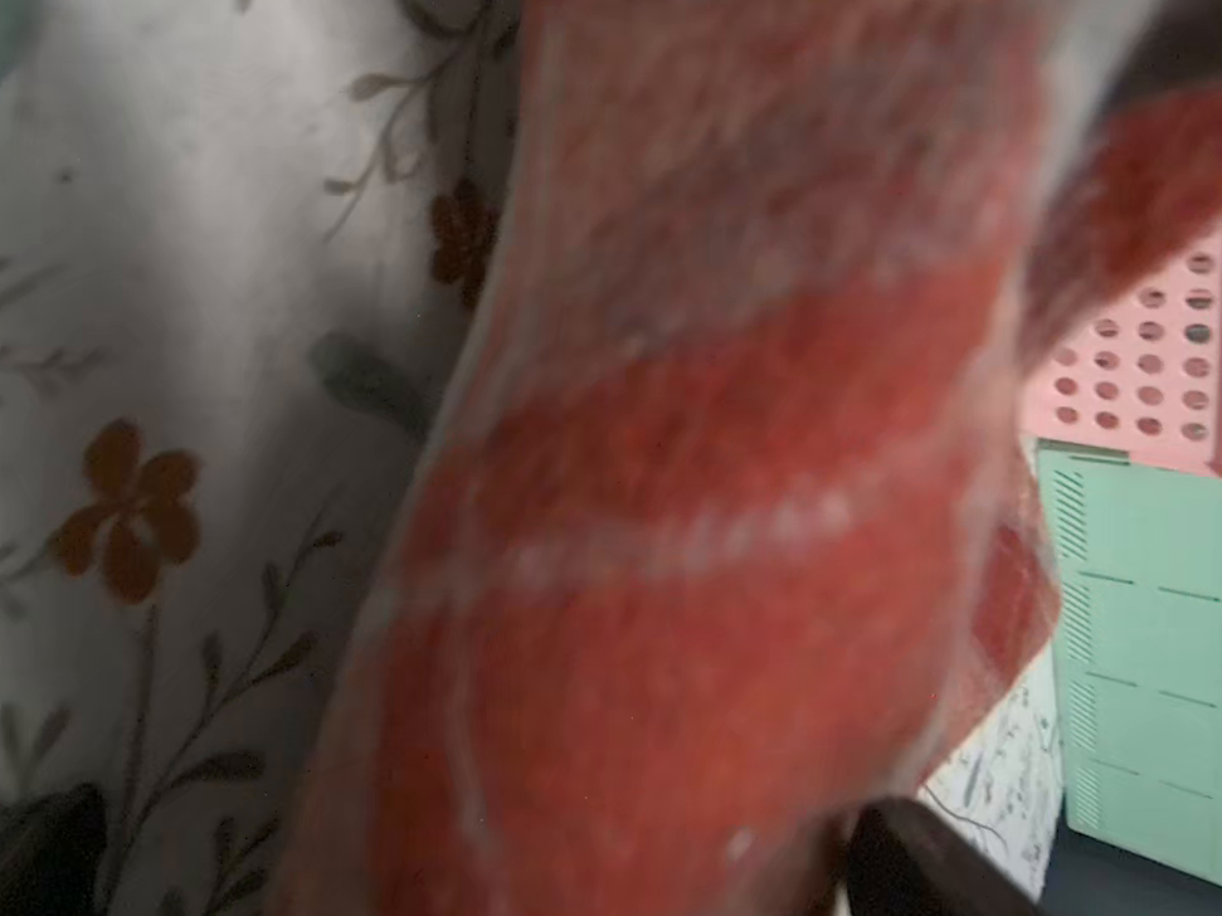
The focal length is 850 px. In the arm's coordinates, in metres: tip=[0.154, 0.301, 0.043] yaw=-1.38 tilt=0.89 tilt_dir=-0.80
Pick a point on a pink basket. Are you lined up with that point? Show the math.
Pink basket: at (1142, 389)
Where the gripper would land if it went straight down: (314, 738)
Offset right in the picture ≈ 0.413 m
Offset up in the picture ≈ 0.037 m
Picture right, in the arm's axes = (cos(yaw), sin(yaw)) = (cos(-1.38), sin(-1.38)) = (0.190, -0.982)
Picture up, in the arm's axes = (-sin(yaw), cos(yaw)) = (0.982, 0.190)
Move = offset right × picture right + offset up × picture up = 0.413 × (0.190, -0.982) + 0.037 × (0.982, 0.190) = (0.115, -0.399) m
Target = tip + move = (0.154, 0.301) + (0.115, -0.399) = (0.269, -0.098) m
Length of the move = √(0.115² + (-0.399)²) = 0.415 m
Lined up (within 0.02 m)? 0.415 ≥ 0.02, so no
